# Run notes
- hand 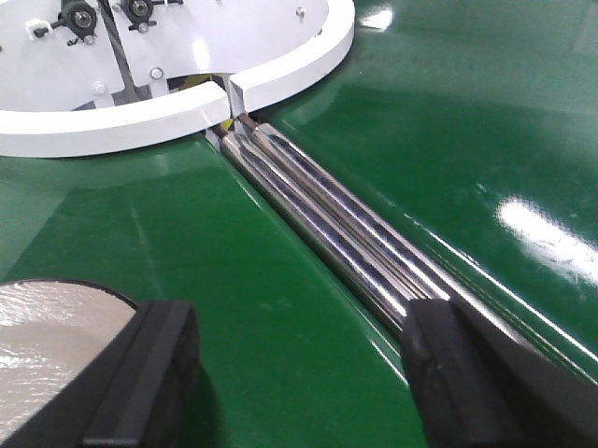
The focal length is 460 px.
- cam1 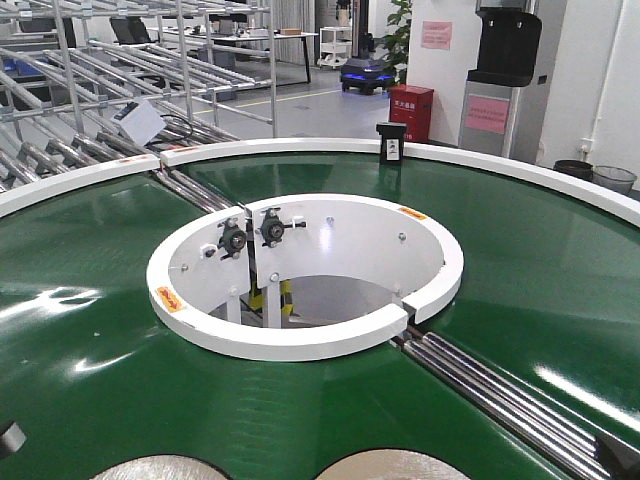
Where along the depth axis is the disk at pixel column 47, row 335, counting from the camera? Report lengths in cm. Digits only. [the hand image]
30.4

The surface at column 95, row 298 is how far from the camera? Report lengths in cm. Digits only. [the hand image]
30.9

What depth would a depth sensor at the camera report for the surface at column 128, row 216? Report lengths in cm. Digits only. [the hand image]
43.6

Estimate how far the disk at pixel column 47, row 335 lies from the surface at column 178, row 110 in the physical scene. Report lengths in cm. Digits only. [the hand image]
27.6

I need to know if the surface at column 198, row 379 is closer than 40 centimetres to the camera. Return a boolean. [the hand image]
true

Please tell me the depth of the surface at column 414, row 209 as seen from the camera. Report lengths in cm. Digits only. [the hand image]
43.7

